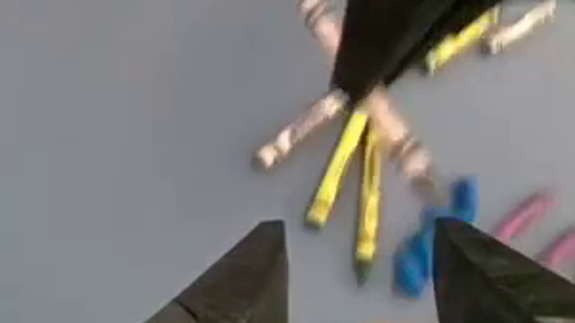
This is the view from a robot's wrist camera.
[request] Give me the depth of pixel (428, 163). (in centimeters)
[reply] Maybe 34 centimeters.
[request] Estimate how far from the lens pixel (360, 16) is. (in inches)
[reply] The depth is 8 inches.
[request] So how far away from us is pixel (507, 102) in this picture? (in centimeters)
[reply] Close to 38 centimeters.
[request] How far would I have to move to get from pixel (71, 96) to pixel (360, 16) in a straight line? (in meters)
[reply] Roughly 0.13 meters.
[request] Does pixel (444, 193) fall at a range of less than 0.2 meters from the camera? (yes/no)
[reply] no
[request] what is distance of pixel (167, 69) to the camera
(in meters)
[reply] Pixel (167, 69) sits about 0.29 meters away.
